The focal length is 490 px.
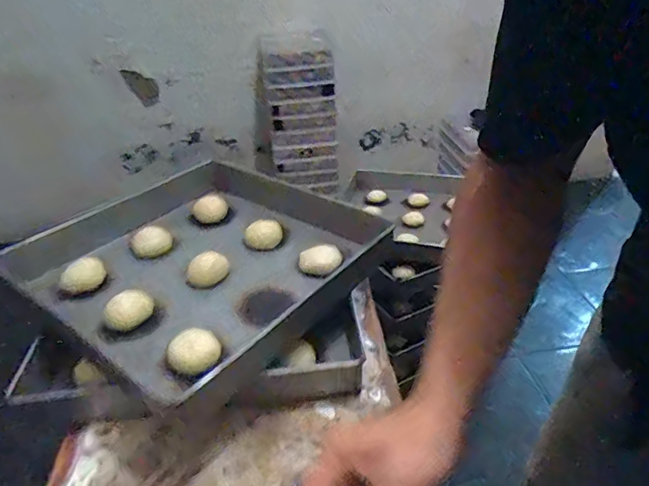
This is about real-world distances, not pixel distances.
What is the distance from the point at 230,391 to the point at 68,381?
20.3cm

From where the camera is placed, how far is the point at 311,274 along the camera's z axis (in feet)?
2.291

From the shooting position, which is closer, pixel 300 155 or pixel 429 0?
pixel 429 0

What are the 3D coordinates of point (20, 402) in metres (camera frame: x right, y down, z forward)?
(-0.337, 0.178, 0.540)

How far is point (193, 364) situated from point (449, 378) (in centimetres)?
31.5

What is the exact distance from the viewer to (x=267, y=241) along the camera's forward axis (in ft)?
2.533

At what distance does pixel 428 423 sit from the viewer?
1.118 feet

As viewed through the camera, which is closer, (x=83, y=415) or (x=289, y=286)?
(x=83, y=415)

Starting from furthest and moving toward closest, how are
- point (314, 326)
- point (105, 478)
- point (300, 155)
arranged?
point (300, 155) > point (314, 326) > point (105, 478)

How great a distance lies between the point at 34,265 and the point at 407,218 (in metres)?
0.892

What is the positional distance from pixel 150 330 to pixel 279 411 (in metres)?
0.193

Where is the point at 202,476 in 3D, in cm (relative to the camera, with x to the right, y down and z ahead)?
(-13.1, 25.0, 51.9)

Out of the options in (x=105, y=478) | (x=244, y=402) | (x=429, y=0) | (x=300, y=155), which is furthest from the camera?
(x=300, y=155)

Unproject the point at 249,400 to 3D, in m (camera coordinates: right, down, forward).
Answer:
(-0.091, 0.192, 0.593)

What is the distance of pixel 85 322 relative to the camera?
2.076 feet

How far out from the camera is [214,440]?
21.85 inches

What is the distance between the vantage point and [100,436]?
56.0 cm

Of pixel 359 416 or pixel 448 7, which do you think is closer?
pixel 359 416

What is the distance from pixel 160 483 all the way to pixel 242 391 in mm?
131

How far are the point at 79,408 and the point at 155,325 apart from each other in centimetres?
12.4

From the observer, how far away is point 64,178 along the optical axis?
2.178 feet

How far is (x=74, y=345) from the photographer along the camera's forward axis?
60.8 cm

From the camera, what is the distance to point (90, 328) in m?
0.633
